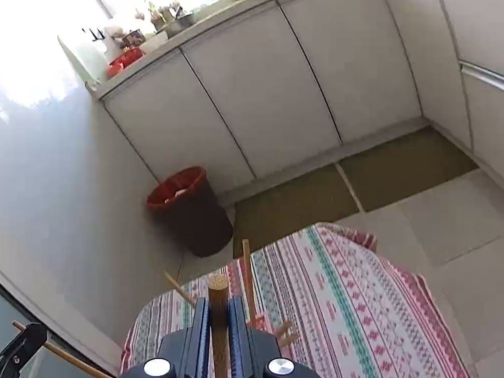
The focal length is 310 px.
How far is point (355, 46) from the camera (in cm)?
91.3
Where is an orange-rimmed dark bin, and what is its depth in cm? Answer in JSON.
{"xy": [184, 203], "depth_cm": 109.1}
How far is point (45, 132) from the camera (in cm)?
80.8
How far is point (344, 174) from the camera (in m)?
1.177
